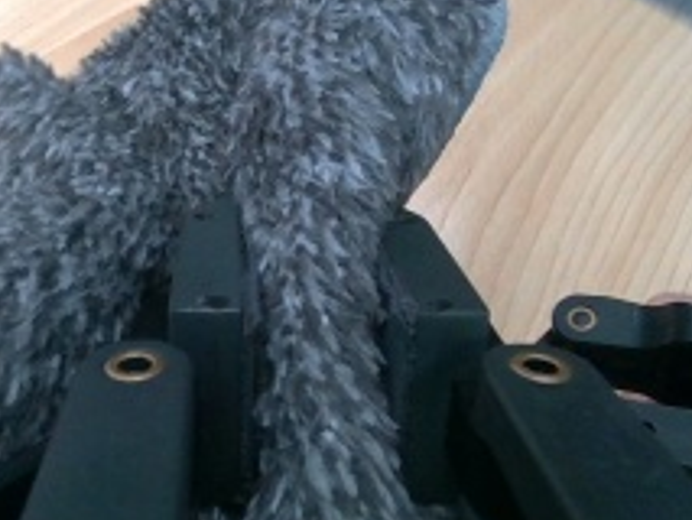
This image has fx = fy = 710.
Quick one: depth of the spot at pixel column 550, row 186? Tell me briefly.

The spot at pixel column 550, row 186 has a depth from the camera of 0.264 m.

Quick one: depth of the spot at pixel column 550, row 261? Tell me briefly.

The spot at pixel column 550, row 261 has a depth from the camera of 0.248 m.

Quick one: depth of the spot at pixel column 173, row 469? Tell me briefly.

The spot at pixel column 173, row 469 has a depth from the camera of 0.060 m.

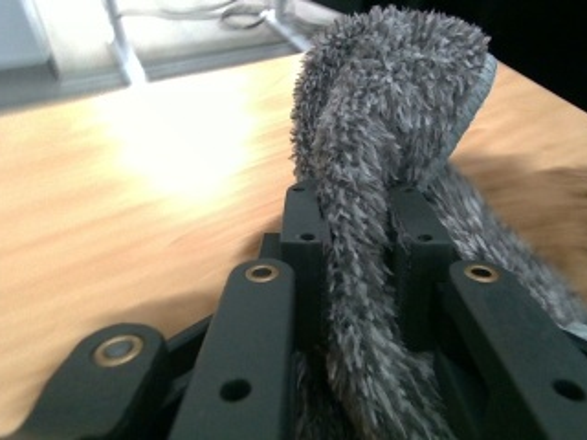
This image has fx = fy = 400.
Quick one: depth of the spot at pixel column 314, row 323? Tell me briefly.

The spot at pixel column 314, row 323 has a depth from the camera of 0.087 m.

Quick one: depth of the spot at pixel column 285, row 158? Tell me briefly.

The spot at pixel column 285, row 158 has a depth from the camera of 0.352 m.

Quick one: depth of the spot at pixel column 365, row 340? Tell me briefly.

The spot at pixel column 365, row 340 has a depth from the camera of 0.081 m.

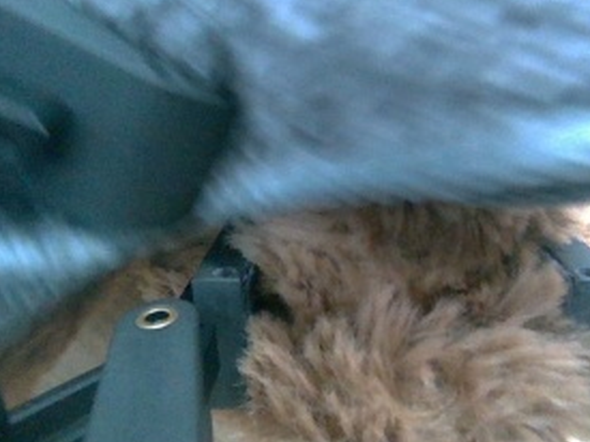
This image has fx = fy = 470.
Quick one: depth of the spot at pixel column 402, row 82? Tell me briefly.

The spot at pixel column 402, row 82 has a depth from the camera of 0.081 m.

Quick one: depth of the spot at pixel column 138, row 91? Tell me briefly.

The spot at pixel column 138, row 91 has a depth from the camera of 0.081 m.

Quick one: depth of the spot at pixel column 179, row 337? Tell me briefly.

The spot at pixel column 179, row 337 has a depth from the camera of 0.070 m.

